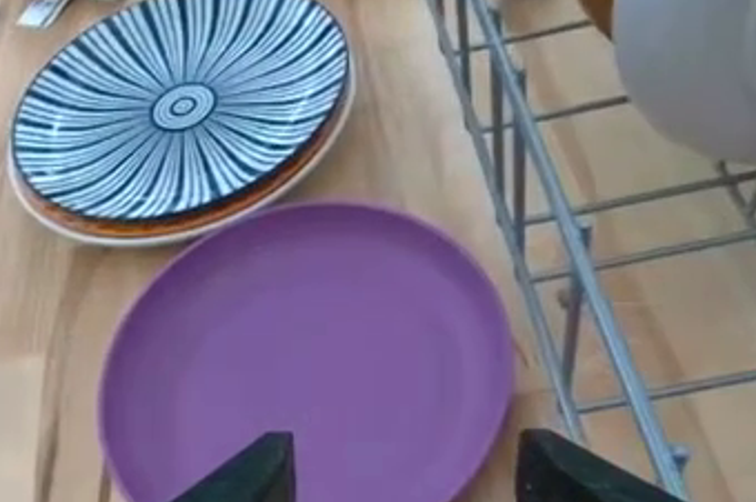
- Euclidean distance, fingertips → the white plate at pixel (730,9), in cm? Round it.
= 21
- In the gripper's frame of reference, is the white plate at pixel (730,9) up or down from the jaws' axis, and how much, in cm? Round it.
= up 8
